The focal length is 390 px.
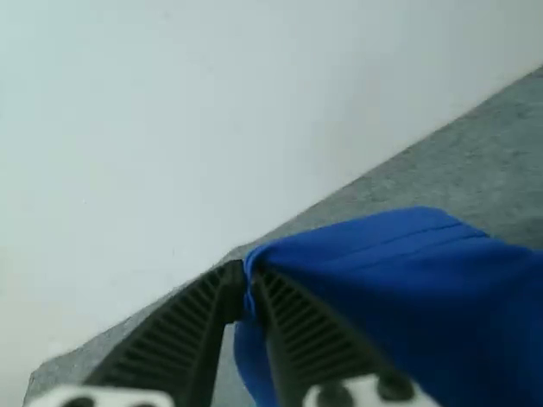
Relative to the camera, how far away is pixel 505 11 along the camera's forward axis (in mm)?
470

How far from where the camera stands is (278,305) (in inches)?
4.20

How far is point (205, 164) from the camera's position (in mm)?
502

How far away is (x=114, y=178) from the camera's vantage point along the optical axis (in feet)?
1.590

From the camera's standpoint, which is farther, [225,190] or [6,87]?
[225,190]

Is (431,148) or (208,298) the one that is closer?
(208,298)

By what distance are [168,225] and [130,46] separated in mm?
238

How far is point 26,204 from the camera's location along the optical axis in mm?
478

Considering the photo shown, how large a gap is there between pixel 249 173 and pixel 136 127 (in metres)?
0.154

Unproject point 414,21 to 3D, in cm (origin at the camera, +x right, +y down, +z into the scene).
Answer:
(16.4, -20.9, 45.2)

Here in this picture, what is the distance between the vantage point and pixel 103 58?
0.404 meters

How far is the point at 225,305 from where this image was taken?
0.115 meters

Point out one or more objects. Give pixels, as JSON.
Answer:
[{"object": "blue shirt", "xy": [407, 290]}]

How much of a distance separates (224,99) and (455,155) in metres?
0.284

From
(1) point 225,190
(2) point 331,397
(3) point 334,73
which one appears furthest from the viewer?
(1) point 225,190

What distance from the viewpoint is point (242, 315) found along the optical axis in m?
0.124

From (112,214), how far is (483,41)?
0.519 m

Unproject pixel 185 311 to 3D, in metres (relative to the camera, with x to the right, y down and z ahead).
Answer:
(-0.023, 0.029, 0.103)
